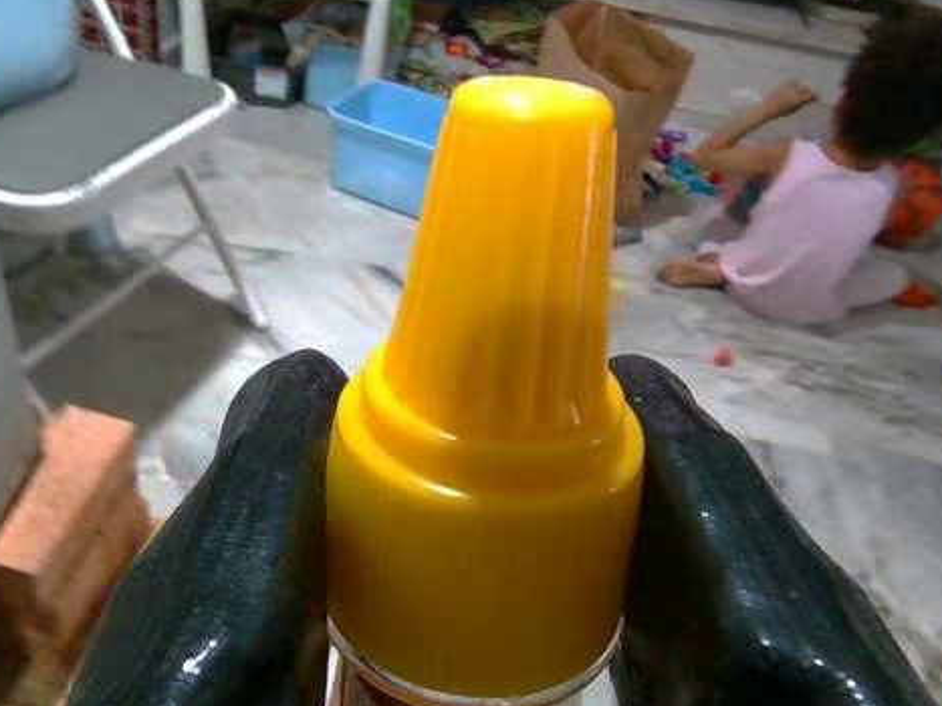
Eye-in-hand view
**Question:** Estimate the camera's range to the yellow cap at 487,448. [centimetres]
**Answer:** About 6.6cm

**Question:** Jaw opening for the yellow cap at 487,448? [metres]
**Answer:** About 0.024m

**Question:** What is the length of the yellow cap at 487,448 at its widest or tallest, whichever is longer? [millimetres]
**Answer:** About 54mm

